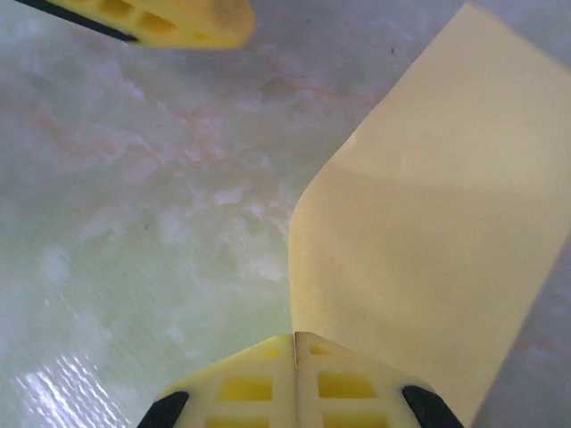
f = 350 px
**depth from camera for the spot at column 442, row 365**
Approximately 12.9cm

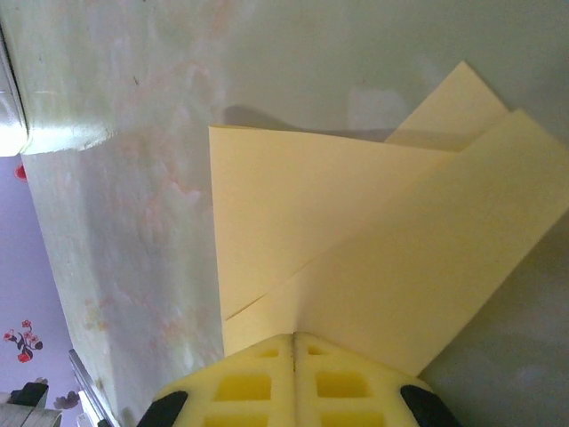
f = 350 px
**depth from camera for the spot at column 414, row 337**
Approximately 6.7cm

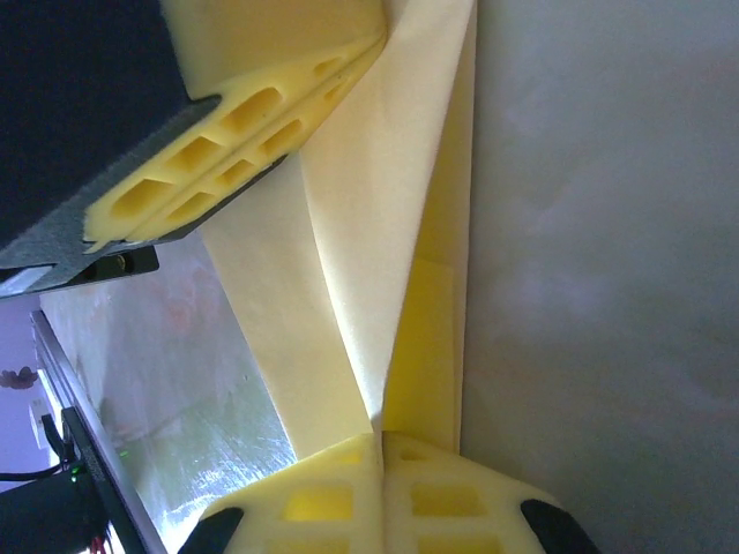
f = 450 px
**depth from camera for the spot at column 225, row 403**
Approximately 15.8cm

